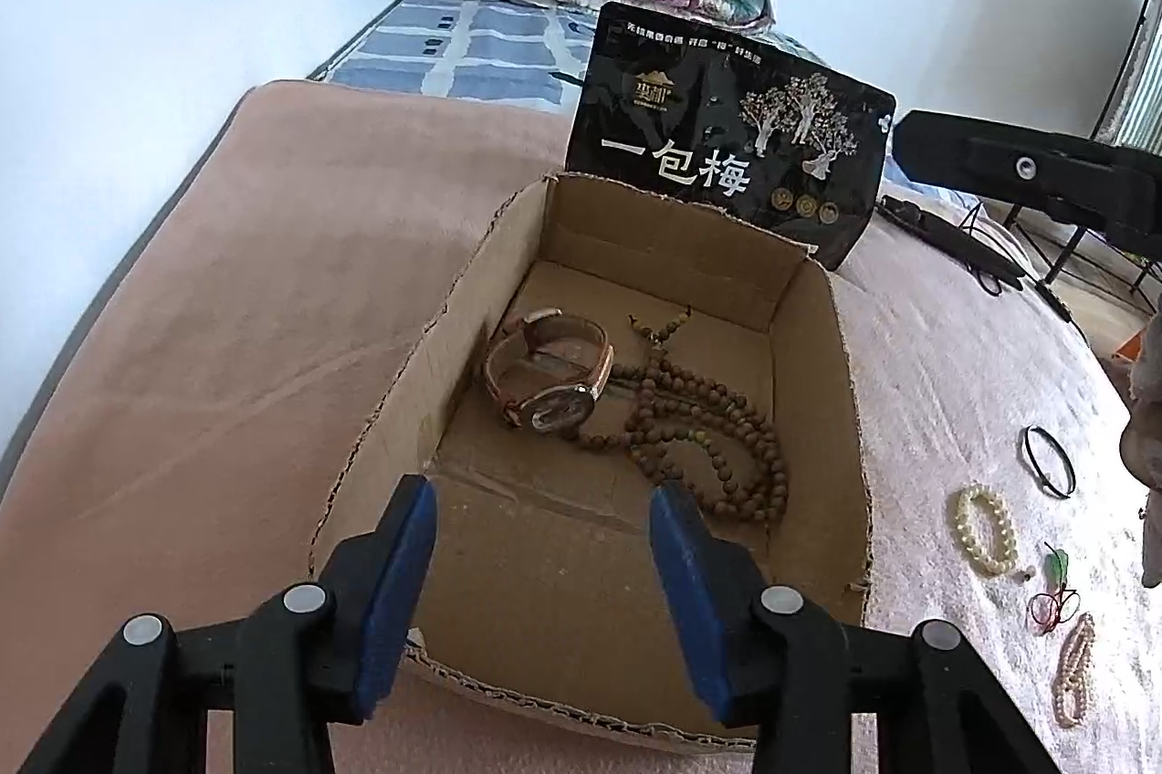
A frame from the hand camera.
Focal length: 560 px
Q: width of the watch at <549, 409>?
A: 0.058 m
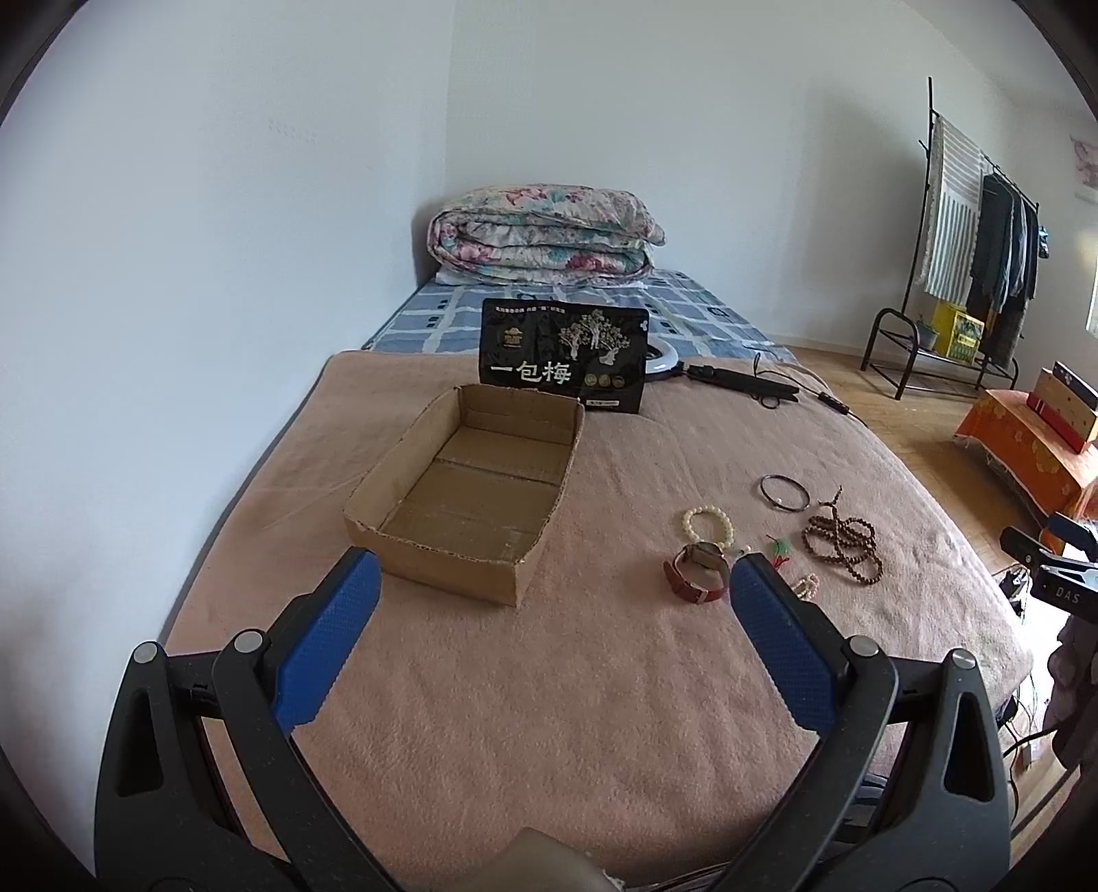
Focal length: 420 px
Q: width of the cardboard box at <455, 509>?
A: 0.183 m
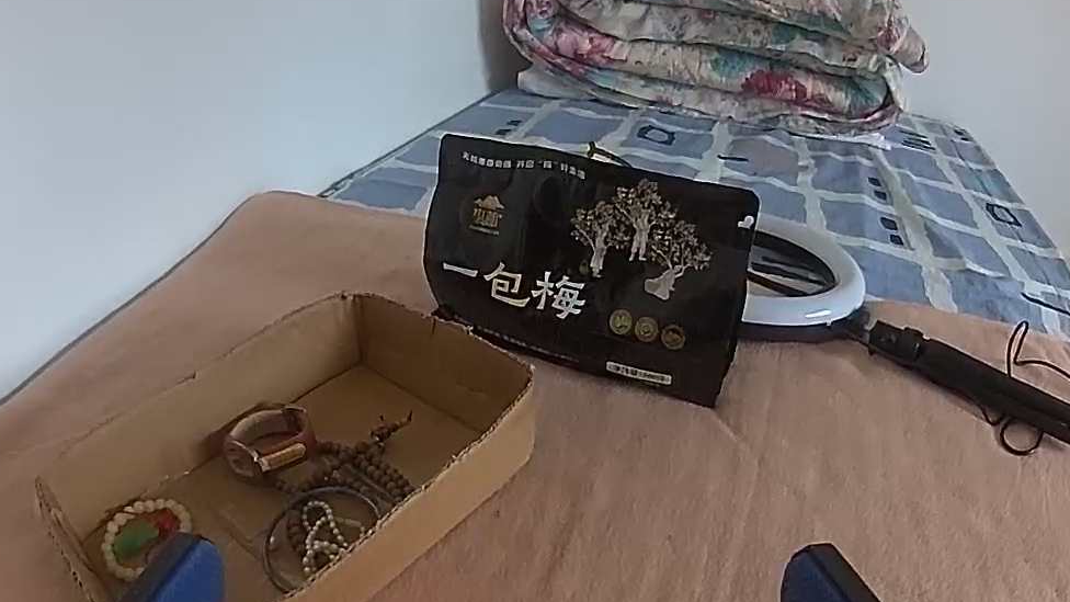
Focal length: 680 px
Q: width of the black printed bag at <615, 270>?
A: 0.145 m
